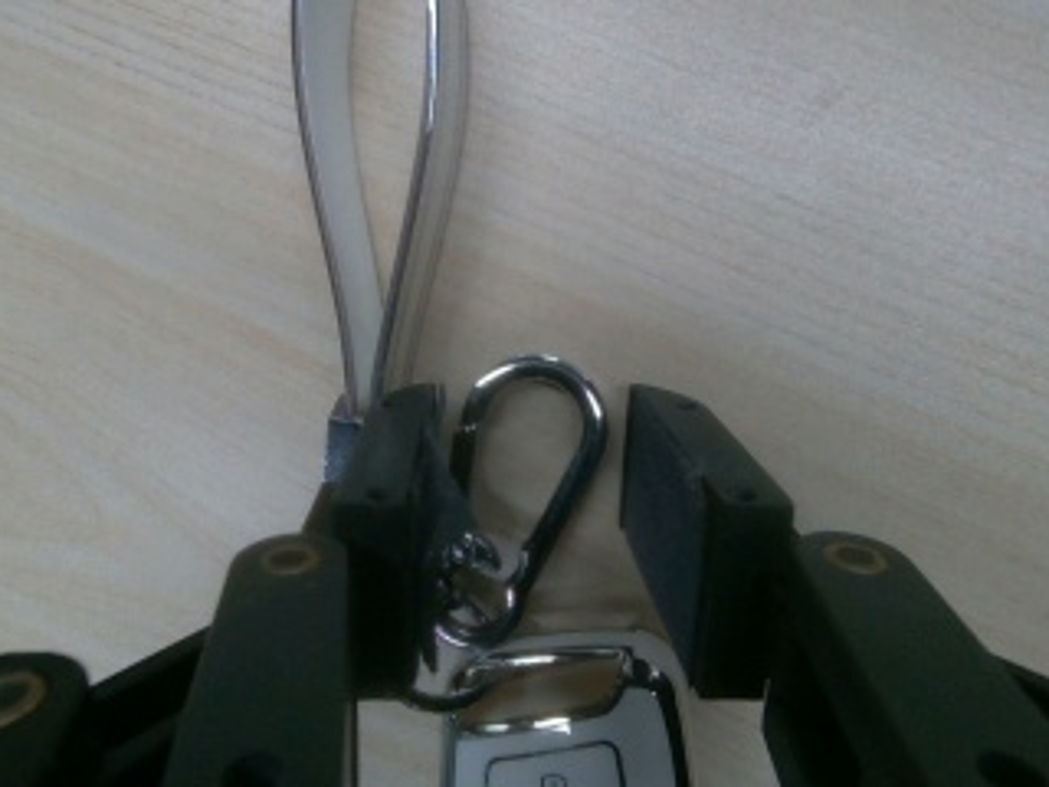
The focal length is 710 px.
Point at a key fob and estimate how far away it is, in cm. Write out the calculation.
Location: (572, 726)
Edge pixels: (467, 708), (676, 708)
Size in pixels = 676 - 467 = 209 px
Actual size ≈ 3.3 cm
Distance = focal length * actual size / size in pixels = 710 * 3.3 / 209 = 11.2 cm
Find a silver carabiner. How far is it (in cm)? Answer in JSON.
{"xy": [532, 552], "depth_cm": 11.5}
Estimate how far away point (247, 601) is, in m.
0.062
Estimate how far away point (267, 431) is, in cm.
12.4
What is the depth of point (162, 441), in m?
0.128
